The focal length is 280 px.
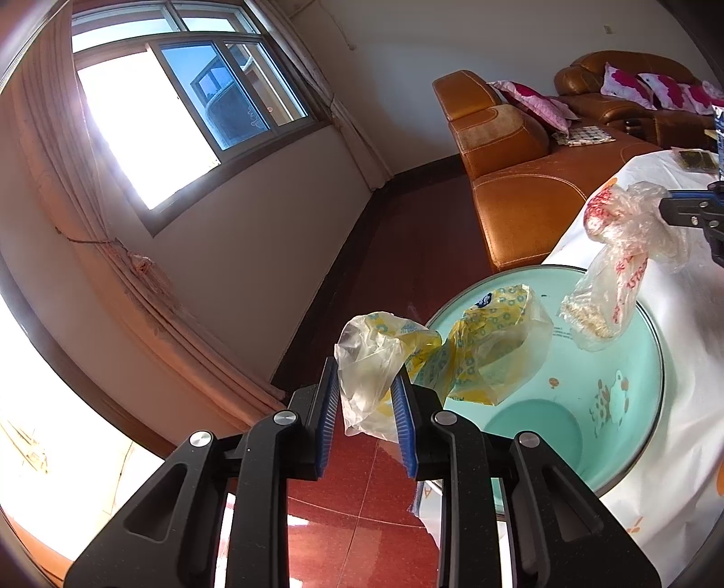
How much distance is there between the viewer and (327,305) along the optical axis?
1547 mm

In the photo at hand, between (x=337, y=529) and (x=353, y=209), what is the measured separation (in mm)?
1991

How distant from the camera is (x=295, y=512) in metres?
0.700

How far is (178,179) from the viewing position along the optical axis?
0.915 m

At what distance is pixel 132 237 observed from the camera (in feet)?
2.209

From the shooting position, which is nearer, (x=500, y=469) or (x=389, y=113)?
(x=500, y=469)

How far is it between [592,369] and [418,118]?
2552 millimetres

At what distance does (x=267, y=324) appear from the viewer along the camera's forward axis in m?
1.171

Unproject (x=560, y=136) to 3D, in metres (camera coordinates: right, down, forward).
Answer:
(0.976, -0.793, 0.941)

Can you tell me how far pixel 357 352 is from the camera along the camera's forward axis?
0.115 meters

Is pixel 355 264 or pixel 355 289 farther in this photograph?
pixel 355 264

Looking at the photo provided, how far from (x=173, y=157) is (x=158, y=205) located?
310 millimetres

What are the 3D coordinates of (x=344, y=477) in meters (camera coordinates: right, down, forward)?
(-0.059, 0.574, 0.755)

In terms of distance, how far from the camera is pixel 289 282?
4.423 ft

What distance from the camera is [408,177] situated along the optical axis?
2456mm

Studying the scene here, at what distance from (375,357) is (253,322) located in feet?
3.607

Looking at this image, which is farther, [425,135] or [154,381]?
[425,135]

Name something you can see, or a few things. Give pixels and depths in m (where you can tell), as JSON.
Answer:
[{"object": "teal basin", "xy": [634, 407]}, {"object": "crumpled yellow-patterned plastic bag", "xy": [489, 343], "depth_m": 0.143}]
